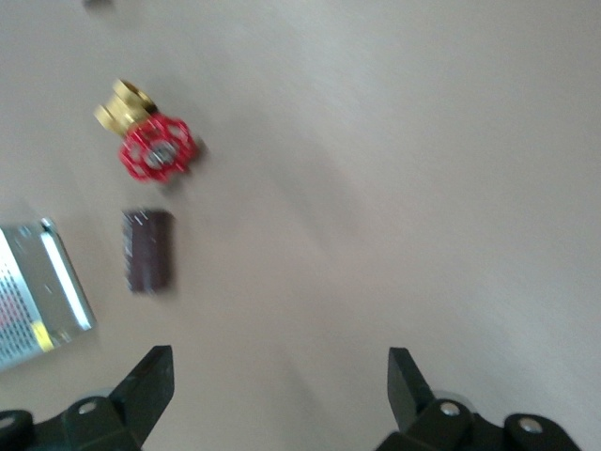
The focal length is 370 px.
Is the capacitor closer to the image's right edge than to its left edge? no
Would the capacitor mostly fit inside a crop of the image's left half? yes
Picture a shutter sliding down over the image from the top. Which gets covered first: the capacitor or the red valve? the red valve
